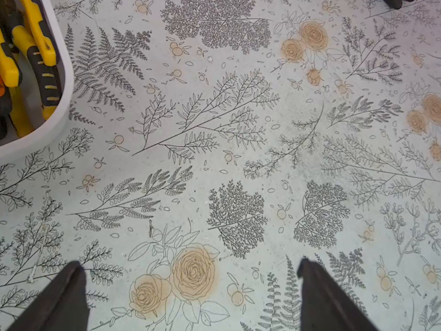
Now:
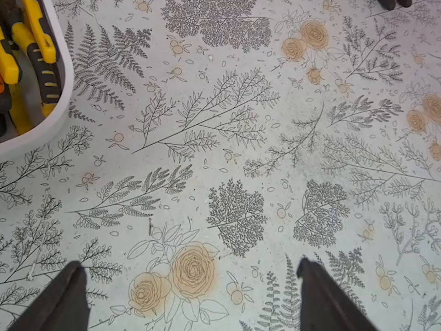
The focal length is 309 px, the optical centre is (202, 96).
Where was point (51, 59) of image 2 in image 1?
[51, 62]
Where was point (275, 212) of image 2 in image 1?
[276, 213]
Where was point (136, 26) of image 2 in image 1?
[136, 28]
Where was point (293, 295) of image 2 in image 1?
[294, 296]
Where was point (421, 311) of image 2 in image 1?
[422, 311]
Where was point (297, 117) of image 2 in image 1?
[297, 118]
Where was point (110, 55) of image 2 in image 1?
[110, 57]
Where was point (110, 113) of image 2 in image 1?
[110, 115]
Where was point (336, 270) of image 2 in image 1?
[337, 271]
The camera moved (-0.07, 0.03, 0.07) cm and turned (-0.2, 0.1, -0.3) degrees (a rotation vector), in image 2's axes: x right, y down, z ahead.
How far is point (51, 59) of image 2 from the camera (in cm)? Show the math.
In image 1: (51, 62)
Lens distortion: small
Without the rotation = (51, 62) rotated by (0.2, -0.1, 0.3) degrees = (50, 60)
Shift in x = 50 - 51 = -1 px, too small to triangulate
Depth by eye ≈ 23.8 cm
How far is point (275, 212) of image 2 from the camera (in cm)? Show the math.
In image 1: (276, 213)
Lens distortion: small, but non-square pixels can throw off triangulation
Depth by eye ≈ 29.3 cm
